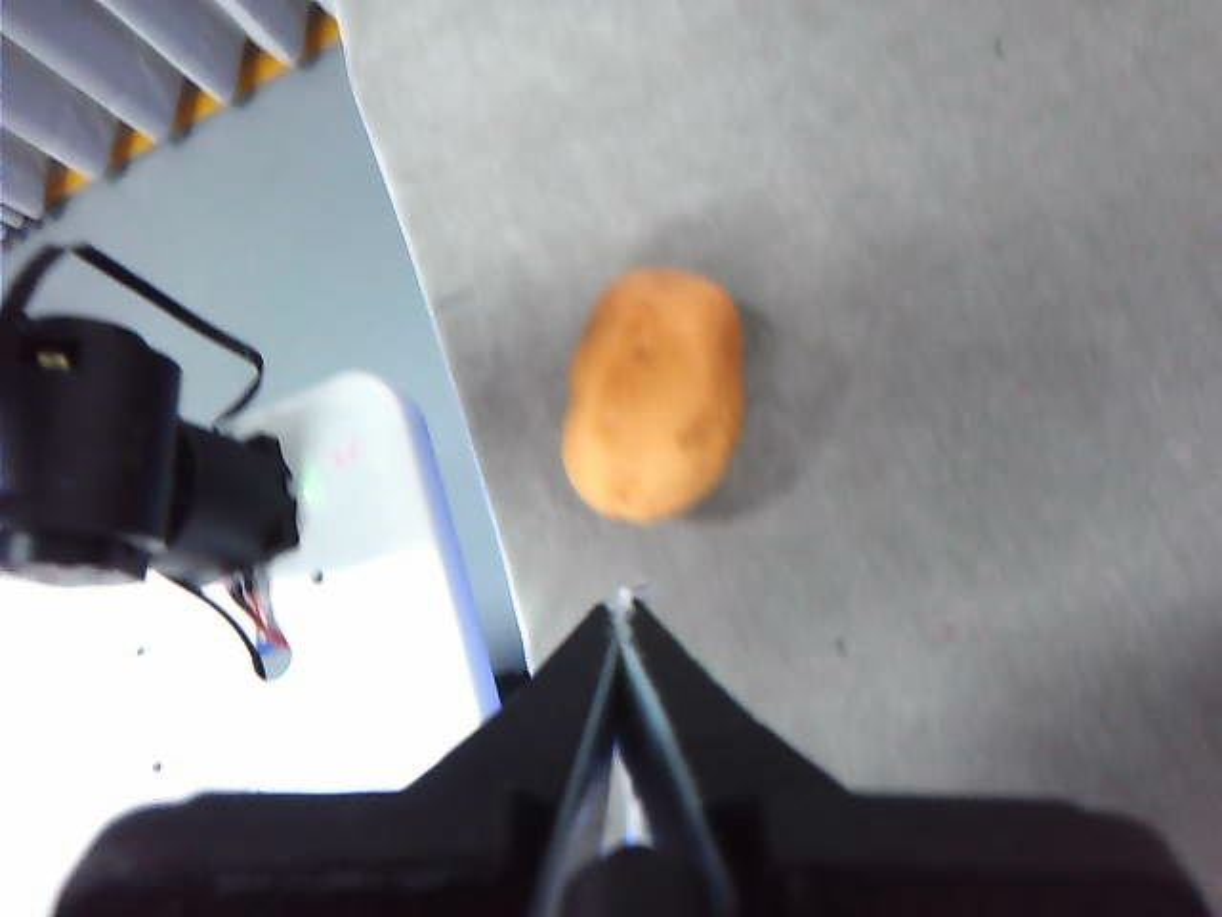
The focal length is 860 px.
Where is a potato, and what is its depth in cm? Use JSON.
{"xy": [655, 400], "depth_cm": 28.3}
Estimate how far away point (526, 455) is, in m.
0.353
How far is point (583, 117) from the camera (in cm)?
37.9
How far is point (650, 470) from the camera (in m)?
0.283
